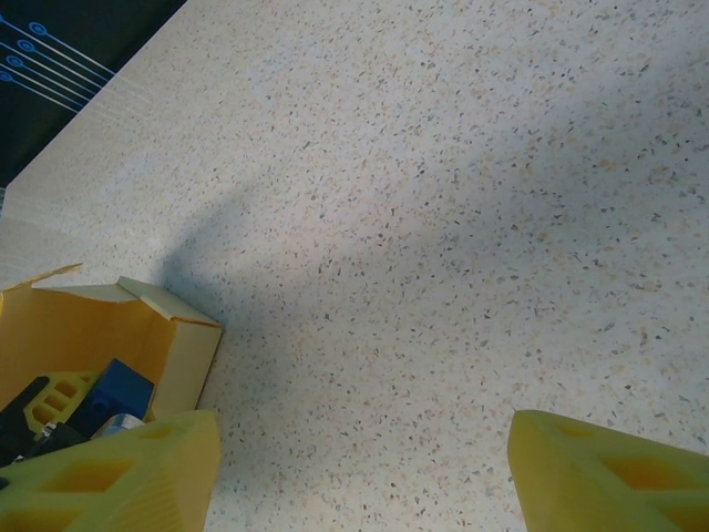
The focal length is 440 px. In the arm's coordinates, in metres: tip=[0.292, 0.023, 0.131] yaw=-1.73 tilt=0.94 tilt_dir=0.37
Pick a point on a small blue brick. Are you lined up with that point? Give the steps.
Small blue brick: at (119, 382)
Going straight down, the gripper lands at: (524, 419)
Offset right in the image ≈ -0.207 m
Offset up in the image ≈ 0.020 m
Image right, in the arm's axes = (cos(yaw), sin(yaw)) = (cos(-1.73), sin(-1.73)) = (-0.159, -0.987)
Image up, in the arm's axes = (-sin(yaw), cos(yaw)) = (0.987, -0.159)
Move = offset right * image right + offset up * image up = -0.207 * (-0.159, -0.987) + 0.020 * (0.987, -0.159) = (0.053, 0.201) m
Goal = tip + move = (0.292, 0.023) + (0.053, 0.201) = (0.345, 0.224) m
Distance to move = sqrt(0.053^2 + 0.201^2) = 0.208 m
Lined up (within 0.02 m)? 0.208 >= 0.02, so no
